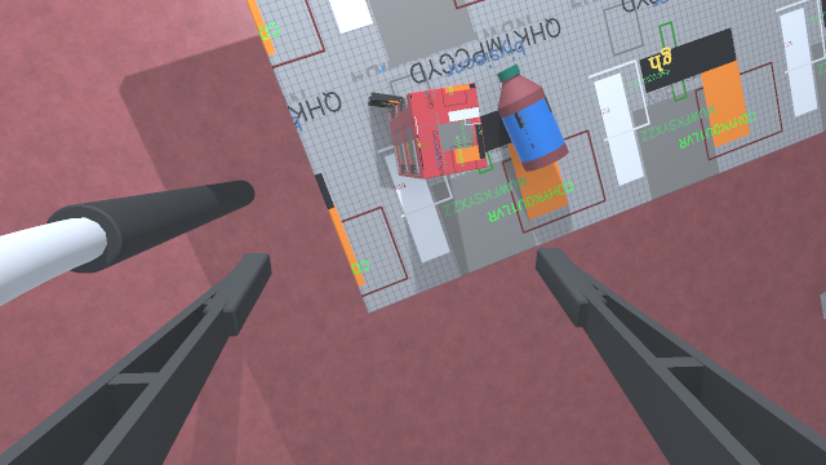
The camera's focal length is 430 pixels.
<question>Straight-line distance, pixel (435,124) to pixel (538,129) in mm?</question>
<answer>about 207mm</answer>
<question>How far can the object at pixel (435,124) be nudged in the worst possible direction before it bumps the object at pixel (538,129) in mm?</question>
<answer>about 82mm</answer>
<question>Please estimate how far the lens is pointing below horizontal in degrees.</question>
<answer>about 77°</answer>
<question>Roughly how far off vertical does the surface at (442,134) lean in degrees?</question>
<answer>about 90°</answer>
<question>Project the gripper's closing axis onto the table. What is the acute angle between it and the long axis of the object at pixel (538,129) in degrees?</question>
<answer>about 63°</answer>
